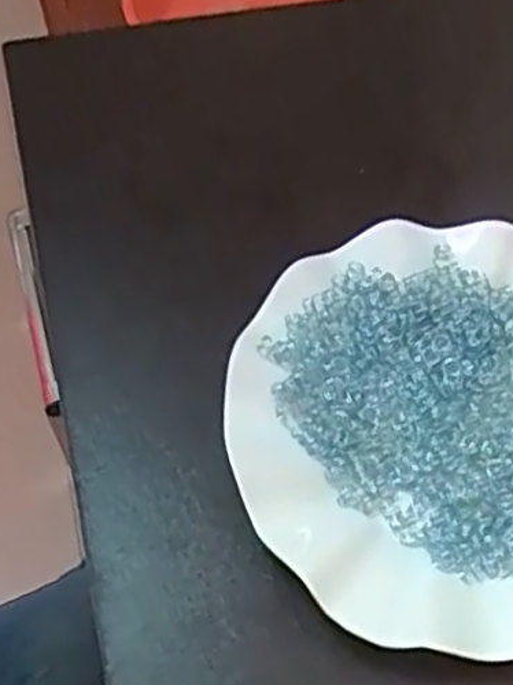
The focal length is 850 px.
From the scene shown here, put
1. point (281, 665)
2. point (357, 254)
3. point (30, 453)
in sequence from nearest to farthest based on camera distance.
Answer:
point (281, 665) < point (357, 254) < point (30, 453)

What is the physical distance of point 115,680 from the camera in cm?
29.5

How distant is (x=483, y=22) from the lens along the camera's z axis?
19.53 inches

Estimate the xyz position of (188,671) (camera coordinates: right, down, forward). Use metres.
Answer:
(-0.024, 0.118, 0.295)

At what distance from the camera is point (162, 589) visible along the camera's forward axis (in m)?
0.307

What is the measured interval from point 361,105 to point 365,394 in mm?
180

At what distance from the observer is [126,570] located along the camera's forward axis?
0.314 meters

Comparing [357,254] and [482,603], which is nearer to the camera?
[482,603]

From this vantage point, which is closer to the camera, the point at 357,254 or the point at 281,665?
the point at 281,665

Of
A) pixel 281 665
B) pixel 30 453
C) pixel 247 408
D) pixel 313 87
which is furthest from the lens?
pixel 30 453

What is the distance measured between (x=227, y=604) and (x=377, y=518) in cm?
6.8

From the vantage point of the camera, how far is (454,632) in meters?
0.289

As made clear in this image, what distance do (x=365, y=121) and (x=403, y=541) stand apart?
0.232 metres

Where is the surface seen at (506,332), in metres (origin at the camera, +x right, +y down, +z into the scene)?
(0.107, -0.004, 0.361)

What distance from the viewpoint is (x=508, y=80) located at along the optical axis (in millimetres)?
505

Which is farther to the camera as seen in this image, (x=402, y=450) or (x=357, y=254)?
(x=357, y=254)

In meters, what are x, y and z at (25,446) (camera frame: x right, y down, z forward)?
(-0.312, 0.142, 1.148)

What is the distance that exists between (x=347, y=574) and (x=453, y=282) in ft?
0.457

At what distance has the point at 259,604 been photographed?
30.2 cm

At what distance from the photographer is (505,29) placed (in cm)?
49.6

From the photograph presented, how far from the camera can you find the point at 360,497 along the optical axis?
1.070 ft

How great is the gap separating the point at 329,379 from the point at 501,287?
0.292 feet
